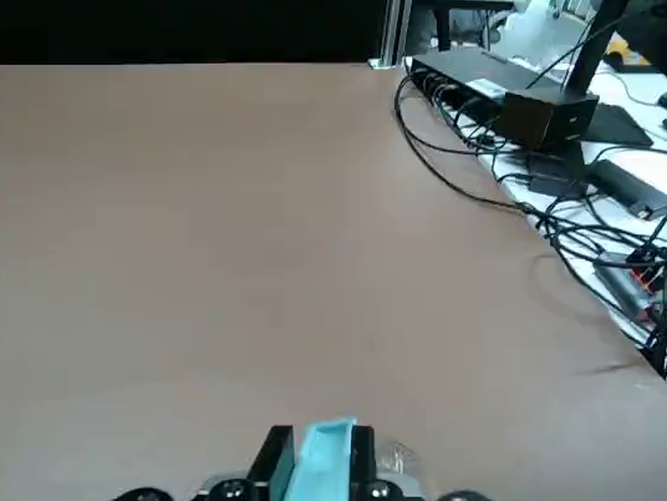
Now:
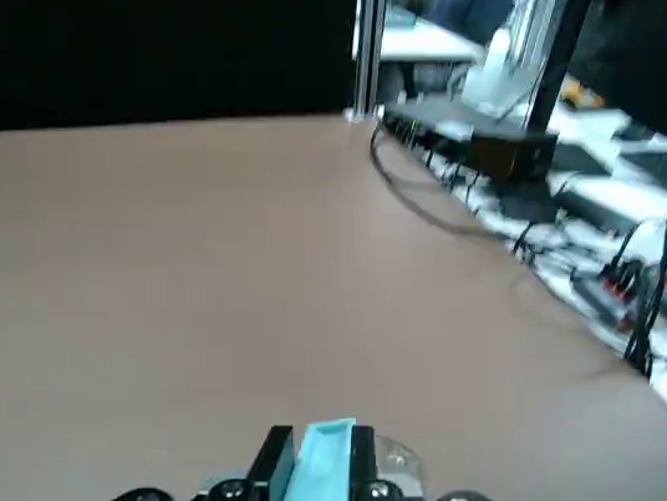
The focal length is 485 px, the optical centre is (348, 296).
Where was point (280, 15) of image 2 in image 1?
out of view
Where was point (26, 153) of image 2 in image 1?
[35, 92]
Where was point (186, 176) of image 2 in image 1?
[199, 125]
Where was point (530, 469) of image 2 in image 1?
[533, 466]
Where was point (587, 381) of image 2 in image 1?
[602, 376]
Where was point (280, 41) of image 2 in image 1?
out of view
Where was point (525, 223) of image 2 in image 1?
[552, 197]
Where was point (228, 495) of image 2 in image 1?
on the gripper
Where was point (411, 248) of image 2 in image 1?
[429, 218]
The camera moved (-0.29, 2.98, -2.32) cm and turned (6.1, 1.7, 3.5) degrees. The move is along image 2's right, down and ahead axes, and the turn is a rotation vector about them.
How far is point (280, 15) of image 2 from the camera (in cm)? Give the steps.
In image 1: out of view, so can't triangulate
Depth by eye ≈ 95.6 cm
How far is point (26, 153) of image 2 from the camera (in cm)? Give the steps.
In image 1: (35, 92)
Lens distortion: small
With the camera's turn undone = (35, 92) rotated by (-6.1, -1.7, -3.5) degrees = (16, 166)
Shift in y = 166 - 153 = 13 px
Pixels from centre = 166 - 296 = -130 px
Depth = (focal length · move down - pixels from centre · move ahead) / shift = (485 · 2.98 - (-130) · (-2.32)) / 13 = (1445.3 - 301.6) / 13 = 1143.7 / 13 = 88.0 cm
